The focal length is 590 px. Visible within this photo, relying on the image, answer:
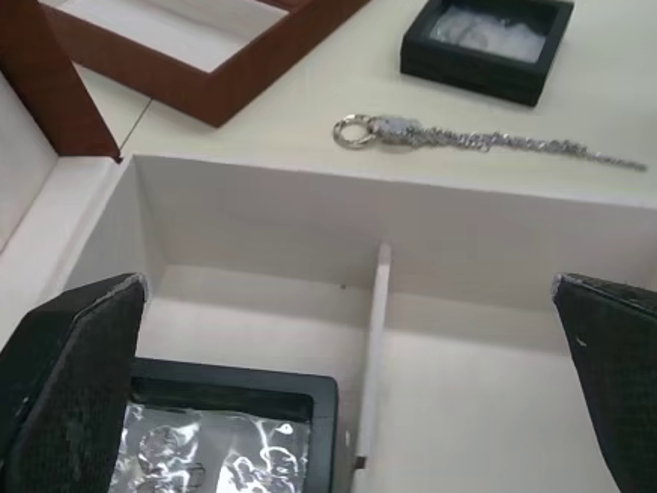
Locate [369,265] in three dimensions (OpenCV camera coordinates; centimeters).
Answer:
(1.3, 0.6, 19.7)

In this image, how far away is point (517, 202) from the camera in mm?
173

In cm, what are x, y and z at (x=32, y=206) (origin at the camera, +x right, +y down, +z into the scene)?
(-9.0, -1.2, 17.5)

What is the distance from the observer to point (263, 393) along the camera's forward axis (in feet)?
0.54

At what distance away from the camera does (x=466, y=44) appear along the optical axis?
0.30m

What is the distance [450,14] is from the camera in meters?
0.32

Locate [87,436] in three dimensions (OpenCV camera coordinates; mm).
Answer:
(-30, 24, 72)

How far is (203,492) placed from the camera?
160 mm

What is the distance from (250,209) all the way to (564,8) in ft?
0.69

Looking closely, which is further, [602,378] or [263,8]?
[263,8]

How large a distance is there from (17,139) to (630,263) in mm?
188

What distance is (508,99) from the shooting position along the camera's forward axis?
287mm

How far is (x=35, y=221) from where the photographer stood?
17.1 cm

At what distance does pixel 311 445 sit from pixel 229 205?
8.0cm

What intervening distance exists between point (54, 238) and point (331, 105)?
6.32 inches

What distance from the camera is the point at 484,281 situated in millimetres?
196

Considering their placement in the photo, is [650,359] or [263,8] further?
[263,8]

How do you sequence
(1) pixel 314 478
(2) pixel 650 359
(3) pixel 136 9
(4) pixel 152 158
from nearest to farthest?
(2) pixel 650 359, (1) pixel 314 478, (4) pixel 152 158, (3) pixel 136 9

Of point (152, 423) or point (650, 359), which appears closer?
point (650, 359)

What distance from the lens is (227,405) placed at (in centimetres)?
17.1

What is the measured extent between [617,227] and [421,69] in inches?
6.01

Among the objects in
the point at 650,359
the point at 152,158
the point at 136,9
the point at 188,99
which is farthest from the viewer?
the point at 136,9

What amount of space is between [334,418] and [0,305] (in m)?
0.09
